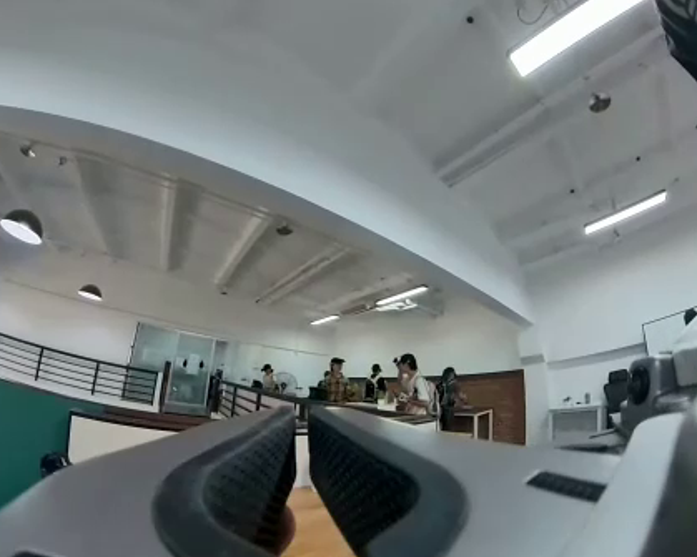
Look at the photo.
(1) Tell me how far into the scene the surface at column 70, row 290 sits, measured from the camera. (in metres) No need to be exact.
Solution: 3.5
(2) From this vantage point, how far off is the surface at column 215, row 401 (metres)? No need to be exact.
Solution: 5.2
(3) Could you tell me how far apart the surface at column 215, row 401 and the surface at column 395, row 188 really are (metres)? No need to be exact.
Solution: 6.1
(4) Need depth of the surface at column 301, row 133 from the camera. (in metres) No need to be exact.
Solution: 1.6
(5) How far off is the surface at column 227, row 241 from whoever took this picture (metres)? No need to be exact.
Solution: 4.4
